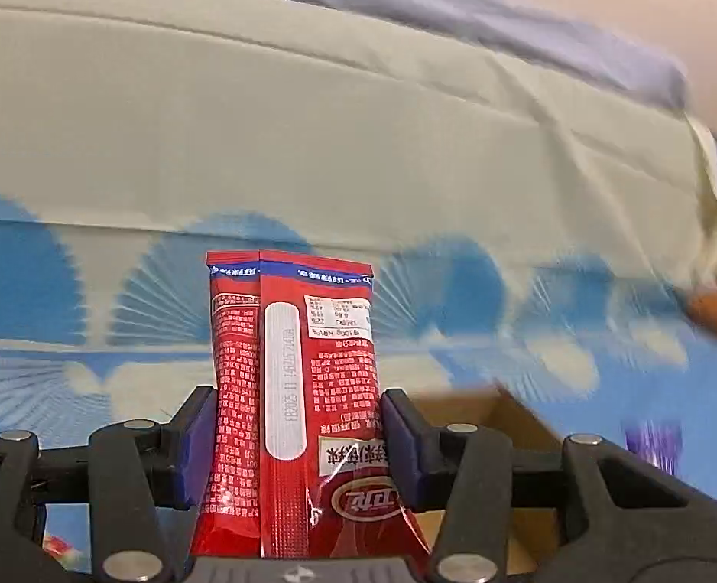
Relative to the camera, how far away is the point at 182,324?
0.614 meters

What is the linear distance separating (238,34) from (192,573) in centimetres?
61.5

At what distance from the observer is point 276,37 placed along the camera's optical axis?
598 millimetres

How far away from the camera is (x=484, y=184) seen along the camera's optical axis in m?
0.788

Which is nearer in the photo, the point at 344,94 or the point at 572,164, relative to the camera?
the point at 344,94

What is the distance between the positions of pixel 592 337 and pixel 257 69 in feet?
2.353

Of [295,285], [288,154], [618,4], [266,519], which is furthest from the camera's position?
[618,4]

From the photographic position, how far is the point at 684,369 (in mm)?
899

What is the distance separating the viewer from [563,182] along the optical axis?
0.866 metres

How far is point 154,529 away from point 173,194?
1.822ft

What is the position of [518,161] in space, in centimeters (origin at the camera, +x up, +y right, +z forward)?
(19.1, 24.2, 81.2)

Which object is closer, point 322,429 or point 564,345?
point 322,429

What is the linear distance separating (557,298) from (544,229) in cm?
13.2

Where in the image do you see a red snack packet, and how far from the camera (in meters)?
[296, 404], 0.134 meters

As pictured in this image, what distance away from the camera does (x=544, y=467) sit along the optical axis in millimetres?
95

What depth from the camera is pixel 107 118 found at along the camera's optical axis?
1.714ft

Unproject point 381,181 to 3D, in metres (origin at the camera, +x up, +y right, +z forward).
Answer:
(0.137, 0.029, 0.704)

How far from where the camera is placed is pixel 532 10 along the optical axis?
856 mm
